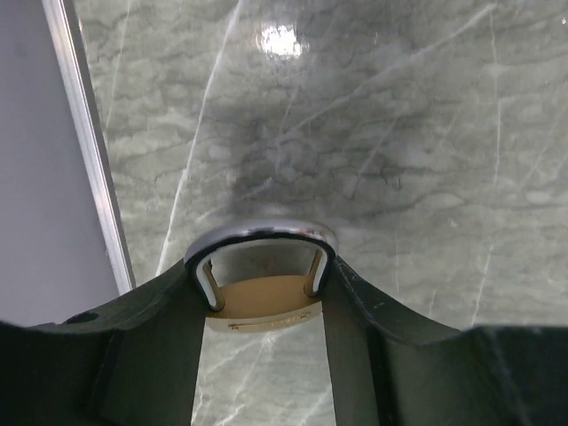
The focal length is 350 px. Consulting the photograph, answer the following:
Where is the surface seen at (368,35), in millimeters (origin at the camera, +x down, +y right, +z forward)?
(-68, 32, 130)

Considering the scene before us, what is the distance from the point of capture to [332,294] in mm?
109

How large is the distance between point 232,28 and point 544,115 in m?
0.13

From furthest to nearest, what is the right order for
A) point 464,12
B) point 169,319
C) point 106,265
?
point 106,265
point 464,12
point 169,319

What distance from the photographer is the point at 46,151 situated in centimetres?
17.1

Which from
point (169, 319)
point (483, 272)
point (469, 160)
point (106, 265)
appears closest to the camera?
point (169, 319)

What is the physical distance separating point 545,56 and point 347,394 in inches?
5.40

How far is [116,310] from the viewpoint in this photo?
8.1 centimetres

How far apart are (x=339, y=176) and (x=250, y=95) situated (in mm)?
52

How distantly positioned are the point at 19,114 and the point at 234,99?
102 mm

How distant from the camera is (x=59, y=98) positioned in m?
0.16

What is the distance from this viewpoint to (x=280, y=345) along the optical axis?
20.9 centimetres

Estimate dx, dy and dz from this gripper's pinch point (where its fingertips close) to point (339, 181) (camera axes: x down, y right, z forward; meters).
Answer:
(-0.033, 0.032, 0.009)

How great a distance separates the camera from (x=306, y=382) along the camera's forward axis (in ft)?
0.73

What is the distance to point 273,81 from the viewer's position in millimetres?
142

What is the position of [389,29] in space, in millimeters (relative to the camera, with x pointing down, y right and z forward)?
(-69, 40, 129)

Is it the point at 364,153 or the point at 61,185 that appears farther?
the point at 61,185

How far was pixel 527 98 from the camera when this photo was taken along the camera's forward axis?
133 millimetres

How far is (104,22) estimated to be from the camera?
139 mm

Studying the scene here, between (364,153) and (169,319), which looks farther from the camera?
(364,153)

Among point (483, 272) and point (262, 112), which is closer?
point (262, 112)

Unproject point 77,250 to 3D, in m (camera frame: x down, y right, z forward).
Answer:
(0.020, -0.116, 0.195)

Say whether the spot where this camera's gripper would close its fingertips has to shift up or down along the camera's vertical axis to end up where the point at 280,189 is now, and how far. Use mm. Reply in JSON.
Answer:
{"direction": "up", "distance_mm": 30}

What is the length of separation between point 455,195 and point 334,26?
8.9 cm

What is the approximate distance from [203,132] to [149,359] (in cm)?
10.6

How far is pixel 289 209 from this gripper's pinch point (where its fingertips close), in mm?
29

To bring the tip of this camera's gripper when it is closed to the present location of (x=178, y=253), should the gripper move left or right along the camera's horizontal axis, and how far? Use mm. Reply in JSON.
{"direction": "left", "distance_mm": 50}
